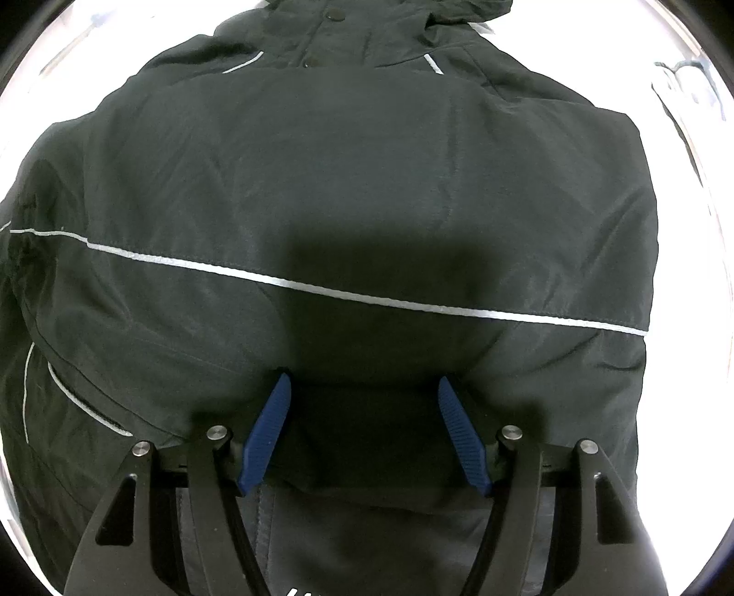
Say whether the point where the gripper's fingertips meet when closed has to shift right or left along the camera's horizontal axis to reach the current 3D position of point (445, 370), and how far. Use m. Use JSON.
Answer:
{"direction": "right", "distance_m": 0.040}

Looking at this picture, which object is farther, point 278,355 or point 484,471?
point 278,355

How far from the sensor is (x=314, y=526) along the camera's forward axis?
12.2 cm

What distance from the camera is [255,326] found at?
0.141m

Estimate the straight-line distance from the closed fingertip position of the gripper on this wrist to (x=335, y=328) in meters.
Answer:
0.032

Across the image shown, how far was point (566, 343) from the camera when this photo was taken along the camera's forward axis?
141 millimetres

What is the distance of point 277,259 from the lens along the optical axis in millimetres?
142

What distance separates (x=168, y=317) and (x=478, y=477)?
0.175 meters

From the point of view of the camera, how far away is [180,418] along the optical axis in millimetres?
132

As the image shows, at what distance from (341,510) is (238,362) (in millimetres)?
101

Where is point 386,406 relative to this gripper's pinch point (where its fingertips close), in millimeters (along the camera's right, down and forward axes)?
(10, 16, 11)

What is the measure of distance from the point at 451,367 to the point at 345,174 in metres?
0.117

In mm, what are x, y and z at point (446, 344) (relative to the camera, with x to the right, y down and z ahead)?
(41, 20, 140)

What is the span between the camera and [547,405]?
135 mm

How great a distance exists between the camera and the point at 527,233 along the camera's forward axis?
141mm

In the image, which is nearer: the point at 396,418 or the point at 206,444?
the point at 206,444

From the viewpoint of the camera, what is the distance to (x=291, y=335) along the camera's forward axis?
140mm

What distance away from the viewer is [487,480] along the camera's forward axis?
6.8 cm

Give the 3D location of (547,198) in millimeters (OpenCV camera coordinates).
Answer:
(110, -65, 138)

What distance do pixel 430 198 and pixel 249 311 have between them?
11.3cm

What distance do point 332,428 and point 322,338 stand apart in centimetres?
4.8

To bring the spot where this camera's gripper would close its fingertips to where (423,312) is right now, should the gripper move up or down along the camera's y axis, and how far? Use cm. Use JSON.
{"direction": "up", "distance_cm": 3.2}

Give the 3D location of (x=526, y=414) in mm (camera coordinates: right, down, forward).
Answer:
(91, 62, 134)

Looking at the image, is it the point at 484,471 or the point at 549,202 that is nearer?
the point at 484,471
